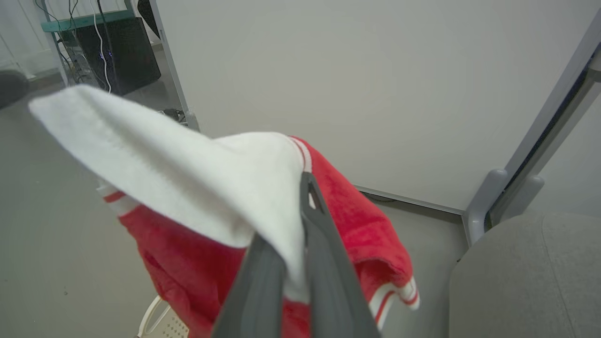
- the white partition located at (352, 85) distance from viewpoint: 558 mm.
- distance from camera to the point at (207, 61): 672 mm.
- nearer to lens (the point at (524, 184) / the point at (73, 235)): The point at (524, 184).
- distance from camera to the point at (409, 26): 446 mm.
